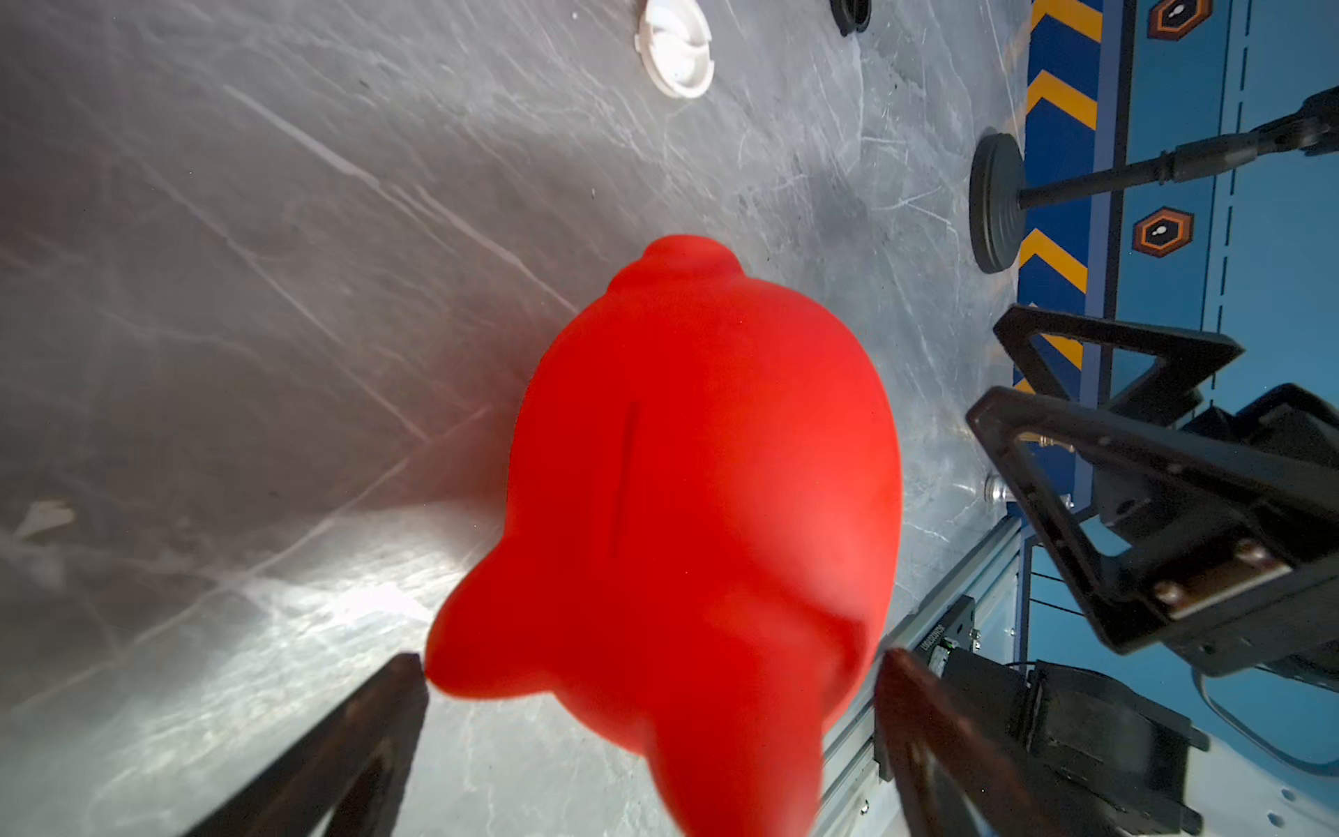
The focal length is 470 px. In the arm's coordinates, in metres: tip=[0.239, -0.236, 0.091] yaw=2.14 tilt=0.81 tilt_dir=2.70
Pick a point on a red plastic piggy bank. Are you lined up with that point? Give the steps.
Red plastic piggy bank: at (694, 356)
Spot straight below the gripper: (655, 676)
Error right in the image ≈ 0.006 m
Error up in the image ≈ 0.060 m
Image right, in the arm's axes = (cos(yaw), sin(yaw)) = (cos(2.14), sin(2.14)) = (-0.539, 0.842)
Image up, in the arm's axes = (-sin(yaw), cos(yaw)) = (-0.842, -0.539)
Move = error right × image right + error up × image up = 0.006 × (-0.539, 0.842) + 0.060 × (-0.842, -0.539) = (-0.054, -0.027) m
Target = tip + move = (0.239, -0.236) + (-0.054, -0.027) = (0.185, -0.263) m
Distance to move = √((-0.054)² + (-0.027)²) = 0.060 m
Lined up (within 0.02 m)? 0.060 ≥ 0.02, so no
